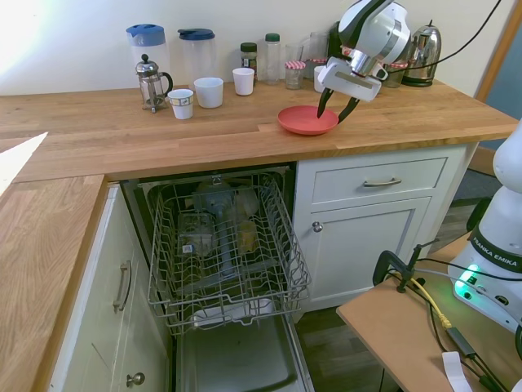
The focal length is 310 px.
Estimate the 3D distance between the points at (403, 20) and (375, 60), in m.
0.12
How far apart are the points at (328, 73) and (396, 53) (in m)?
0.19
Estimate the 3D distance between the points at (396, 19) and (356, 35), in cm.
11.3
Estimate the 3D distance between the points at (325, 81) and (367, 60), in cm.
12.0
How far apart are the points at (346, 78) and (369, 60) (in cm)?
7.9
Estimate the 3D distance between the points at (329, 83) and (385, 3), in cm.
26.7
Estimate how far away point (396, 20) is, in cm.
75.3
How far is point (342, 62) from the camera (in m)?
0.89
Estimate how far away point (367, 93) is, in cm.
96.0
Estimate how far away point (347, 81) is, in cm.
91.8
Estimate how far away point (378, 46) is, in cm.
75.7
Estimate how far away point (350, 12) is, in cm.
73.7
